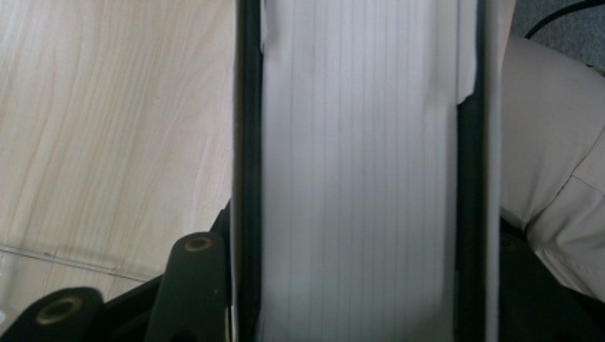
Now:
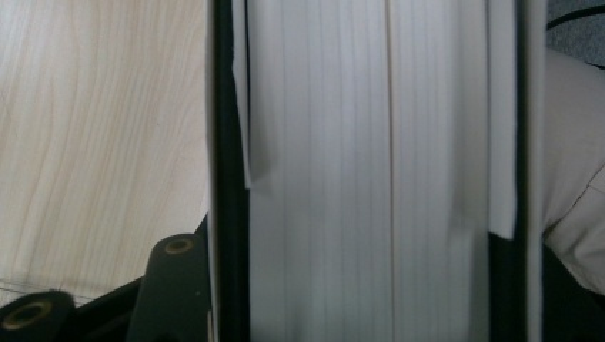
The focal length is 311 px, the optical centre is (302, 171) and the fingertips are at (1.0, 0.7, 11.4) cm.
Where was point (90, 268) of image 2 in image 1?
[85, 235]
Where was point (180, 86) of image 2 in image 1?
[180, 61]
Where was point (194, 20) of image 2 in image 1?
out of view
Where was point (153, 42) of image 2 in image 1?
[155, 18]
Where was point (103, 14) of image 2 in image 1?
out of view
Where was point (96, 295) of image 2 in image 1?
[90, 262]
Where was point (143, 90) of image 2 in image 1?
[144, 64]
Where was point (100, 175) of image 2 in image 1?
[99, 145]
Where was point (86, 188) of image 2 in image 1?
[84, 157]
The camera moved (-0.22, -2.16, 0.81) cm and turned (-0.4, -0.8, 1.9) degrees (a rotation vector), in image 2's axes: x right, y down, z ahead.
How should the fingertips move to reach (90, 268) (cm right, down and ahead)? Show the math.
Same point in image 1: (85, 235)
Lens distortion: small
With the camera's turn undone = (85, 235) rotated by (0.4, 0.8, -1.9) degrees = (94, 239)
Shift in y = 239 - 268 = -29 px
Pixels from centre = 239 - 171 = 68 px
Depth = (focal length · move down - pixels from centre · move ahead) / shift = (311 · (-2.16) - 68 · 0.81) / (-29) = (-671.76 - 55.08) / (-29) = -726.84 / (-29) = 25.1 cm
Right of the camera ≈ -17.3 cm
Down from the camera ≈ 8.0 cm
Offset = (right, down, depth) - fingertips = (-17.3, 8.0, 25.1) - (1.0, 0.7, 11.4) = (-18.3, 7.3, 13.7) cm
Between the fingers? no
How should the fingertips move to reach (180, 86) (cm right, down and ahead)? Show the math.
Same point in image 1: (180, 61)
Lens distortion: small
With the camera's turn undone = (180, 61) rotated by (0.4, 0.8, -1.9) degrees = (181, 63)
Shift in y = 63 - 86 = -23 px
Pixels from centre = 63 - 171 = -108 px
Depth = (focal length · move down - pixels from centre · move ahead) / shift = (311 · (-2.16) - (-108) · 0.81) / (-23) = (-671.76 - (-87.48)) / (-23) = -584.28 / (-23) = 25.4 cm
Right of the camera = (x - centre x) · depth / focal length = (180 - 302) · 25.4 / 311 = -10.0 cm
Down from the camera = (y - centre y) · depth / focal length = (86 - 171) · 25.4 / 311 = -6.9 cm
Offset = (right, down, depth) - fingertips = (-10.0, -6.9, 25.4) - (1.0, 0.7, 11.4) = (-11.0, -7.6, 14.0) cm
Between the fingers? no
